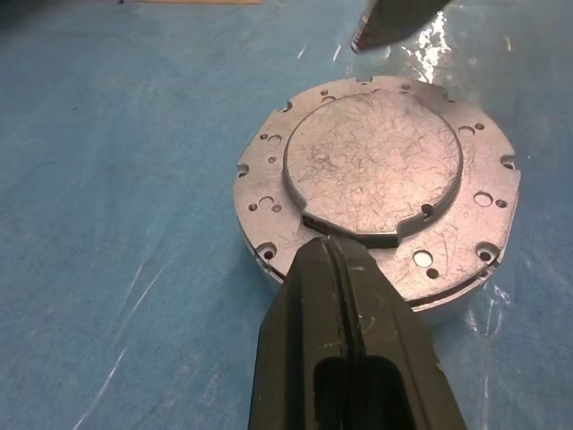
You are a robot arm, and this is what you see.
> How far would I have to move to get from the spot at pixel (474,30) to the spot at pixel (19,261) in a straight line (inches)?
roughly 11.2 inches
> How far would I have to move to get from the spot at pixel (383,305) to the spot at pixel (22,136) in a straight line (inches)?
roughly 9.1 inches
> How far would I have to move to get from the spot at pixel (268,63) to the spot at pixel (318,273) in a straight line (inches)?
roughly 7.9 inches
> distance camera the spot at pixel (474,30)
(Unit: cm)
Around 22.3 centimeters.
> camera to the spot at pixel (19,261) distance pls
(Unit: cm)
The depth is 15.1 centimeters.
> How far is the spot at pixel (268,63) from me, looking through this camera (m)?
Looks like 0.236 meters.
